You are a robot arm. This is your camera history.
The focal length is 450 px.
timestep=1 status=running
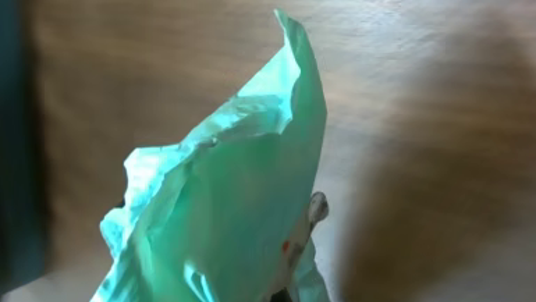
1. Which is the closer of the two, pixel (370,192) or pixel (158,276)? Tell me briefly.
Pixel (158,276), by the look of it.
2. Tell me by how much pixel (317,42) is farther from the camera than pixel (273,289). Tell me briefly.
I'd say 63 millimetres.
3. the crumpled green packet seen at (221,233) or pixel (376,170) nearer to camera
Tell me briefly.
Closer: the crumpled green packet seen at (221,233)
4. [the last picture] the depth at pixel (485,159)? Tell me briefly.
It's roughly 124 millimetres from the lens.
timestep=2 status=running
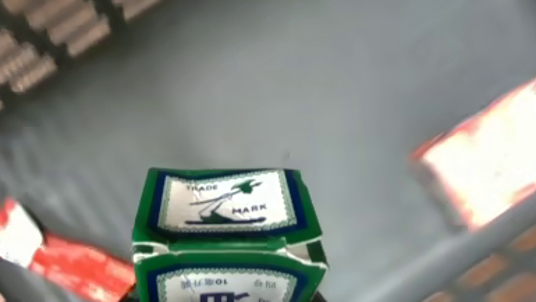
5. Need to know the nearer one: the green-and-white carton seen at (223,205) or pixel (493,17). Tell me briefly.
The green-and-white carton seen at (223,205) is nearer the lens.
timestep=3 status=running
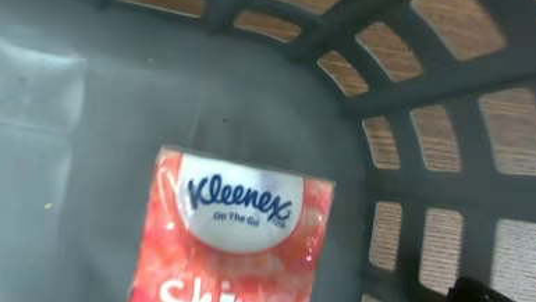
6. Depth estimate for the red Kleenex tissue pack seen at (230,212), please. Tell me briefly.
123 millimetres or so.
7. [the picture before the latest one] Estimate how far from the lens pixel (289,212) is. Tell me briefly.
I'd say 78 millimetres.
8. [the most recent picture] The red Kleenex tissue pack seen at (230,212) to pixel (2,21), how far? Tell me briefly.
My estimate is 92 millimetres.
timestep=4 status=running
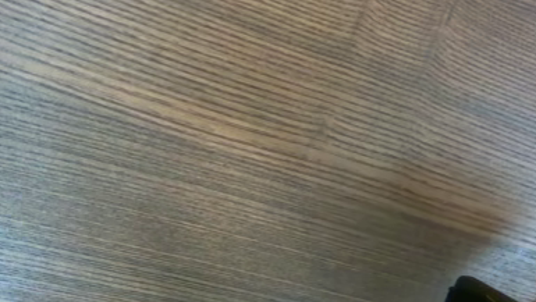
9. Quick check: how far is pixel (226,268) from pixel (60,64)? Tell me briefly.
It's about 110 millimetres.
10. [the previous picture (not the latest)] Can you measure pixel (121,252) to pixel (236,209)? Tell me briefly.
Roughly 46 millimetres.
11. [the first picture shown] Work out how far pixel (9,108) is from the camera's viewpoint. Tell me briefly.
That's 275 millimetres.
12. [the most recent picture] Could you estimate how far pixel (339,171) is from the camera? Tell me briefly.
Looks like 205 millimetres.
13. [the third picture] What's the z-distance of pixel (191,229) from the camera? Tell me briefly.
Maybe 120 millimetres.
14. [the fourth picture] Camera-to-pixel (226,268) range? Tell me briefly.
Roughly 198 millimetres.
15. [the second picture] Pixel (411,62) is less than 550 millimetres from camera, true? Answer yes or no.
yes
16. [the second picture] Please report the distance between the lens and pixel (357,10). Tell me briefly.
I'd say 273 millimetres.
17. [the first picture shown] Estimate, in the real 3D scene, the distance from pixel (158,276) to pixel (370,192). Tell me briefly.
About 90 millimetres, straight-line.
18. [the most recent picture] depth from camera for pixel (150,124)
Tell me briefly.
181 millimetres, roughly.
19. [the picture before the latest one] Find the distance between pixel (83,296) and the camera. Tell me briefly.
140 millimetres.
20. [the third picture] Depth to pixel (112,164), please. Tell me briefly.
It's 142 millimetres away.
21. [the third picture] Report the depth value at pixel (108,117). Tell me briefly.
141 millimetres from the camera.
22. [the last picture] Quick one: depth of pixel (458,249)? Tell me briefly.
226 millimetres or so.
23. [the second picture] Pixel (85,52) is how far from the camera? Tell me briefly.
I'd estimate 254 millimetres.
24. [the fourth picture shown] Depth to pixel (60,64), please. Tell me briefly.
169 millimetres.
